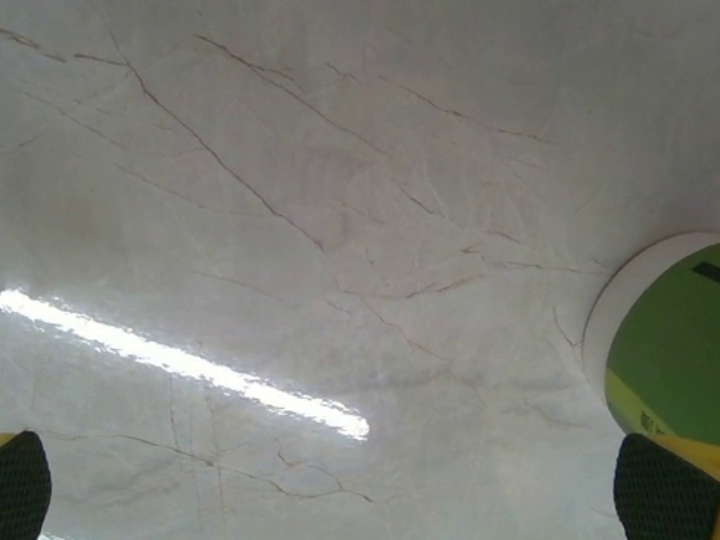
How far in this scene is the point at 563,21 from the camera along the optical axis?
13.5 centimetres

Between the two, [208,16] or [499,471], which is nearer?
[208,16]

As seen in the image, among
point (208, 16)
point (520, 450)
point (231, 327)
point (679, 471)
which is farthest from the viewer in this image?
point (520, 450)

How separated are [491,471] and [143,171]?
0.137 metres

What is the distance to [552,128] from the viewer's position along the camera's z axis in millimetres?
145

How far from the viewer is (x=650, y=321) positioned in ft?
0.501

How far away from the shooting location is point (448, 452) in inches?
6.99

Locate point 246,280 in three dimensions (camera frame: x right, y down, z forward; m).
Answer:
(-0.027, 0.002, 0.138)

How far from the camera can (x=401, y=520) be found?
0.601ft

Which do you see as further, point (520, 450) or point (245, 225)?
point (520, 450)

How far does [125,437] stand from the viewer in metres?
0.146

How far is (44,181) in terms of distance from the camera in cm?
11.7

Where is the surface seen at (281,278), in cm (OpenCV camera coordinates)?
(-1.9, 0.2, 14.1)

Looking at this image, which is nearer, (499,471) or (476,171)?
(476,171)

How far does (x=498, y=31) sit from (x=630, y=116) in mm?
45

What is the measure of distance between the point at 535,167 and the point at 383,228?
42 millimetres

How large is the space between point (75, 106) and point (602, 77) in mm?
122

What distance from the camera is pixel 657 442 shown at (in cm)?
8.9

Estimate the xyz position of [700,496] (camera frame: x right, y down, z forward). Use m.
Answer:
(0.044, 0.030, 0.079)

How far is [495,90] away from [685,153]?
6.1 centimetres

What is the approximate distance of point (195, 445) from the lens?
15.2cm

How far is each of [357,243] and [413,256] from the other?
16 mm

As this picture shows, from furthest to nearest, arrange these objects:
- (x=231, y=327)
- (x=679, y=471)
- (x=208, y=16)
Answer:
1. (x=231, y=327)
2. (x=208, y=16)
3. (x=679, y=471)
